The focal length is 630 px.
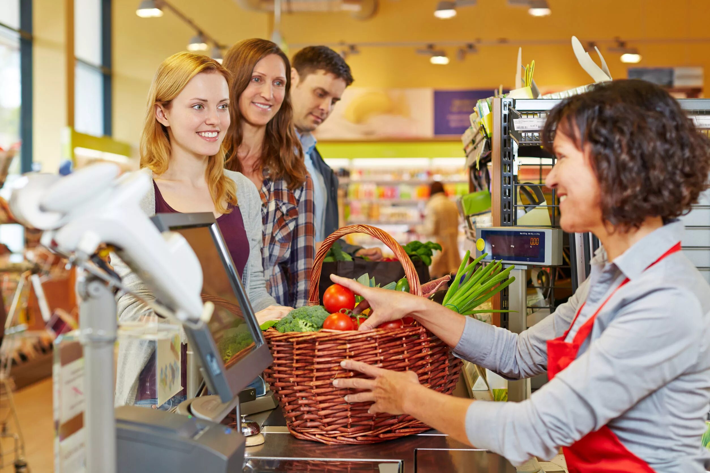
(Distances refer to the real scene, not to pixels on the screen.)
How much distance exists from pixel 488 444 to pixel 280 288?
153 centimetres

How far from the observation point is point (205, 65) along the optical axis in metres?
1.81

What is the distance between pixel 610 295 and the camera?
3.62 ft

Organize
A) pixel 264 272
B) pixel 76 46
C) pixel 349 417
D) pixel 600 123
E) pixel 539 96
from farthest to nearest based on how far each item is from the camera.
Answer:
pixel 76 46, pixel 264 272, pixel 539 96, pixel 349 417, pixel 600 123

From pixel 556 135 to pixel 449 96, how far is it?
999 cm

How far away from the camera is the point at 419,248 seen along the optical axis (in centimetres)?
283

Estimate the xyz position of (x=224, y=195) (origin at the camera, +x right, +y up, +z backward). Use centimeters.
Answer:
(-40, 13, -194)

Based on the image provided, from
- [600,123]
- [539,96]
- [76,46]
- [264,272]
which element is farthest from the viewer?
[76,46]

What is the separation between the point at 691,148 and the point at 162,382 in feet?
3.38

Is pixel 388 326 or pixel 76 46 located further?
pixel 76 46

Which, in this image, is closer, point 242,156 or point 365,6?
point 242,156

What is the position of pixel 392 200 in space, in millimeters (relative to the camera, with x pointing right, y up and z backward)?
(632, 599, -10648)

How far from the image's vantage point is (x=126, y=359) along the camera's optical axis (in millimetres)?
1442

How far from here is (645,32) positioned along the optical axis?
36.0 ft

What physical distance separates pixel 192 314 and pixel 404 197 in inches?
389

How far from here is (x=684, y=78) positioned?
10.2m

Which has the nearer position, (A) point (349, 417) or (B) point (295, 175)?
(A) point (349, 417)

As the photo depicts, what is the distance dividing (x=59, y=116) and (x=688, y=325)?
9040 mm

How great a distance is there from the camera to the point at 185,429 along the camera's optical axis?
0.97 meters

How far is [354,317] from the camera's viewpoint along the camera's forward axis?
139 cm

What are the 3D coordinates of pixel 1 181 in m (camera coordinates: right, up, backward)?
(-2.72, 0.42, -4.88)

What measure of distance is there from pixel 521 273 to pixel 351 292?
675 mm

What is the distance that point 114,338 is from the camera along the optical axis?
0.83 m
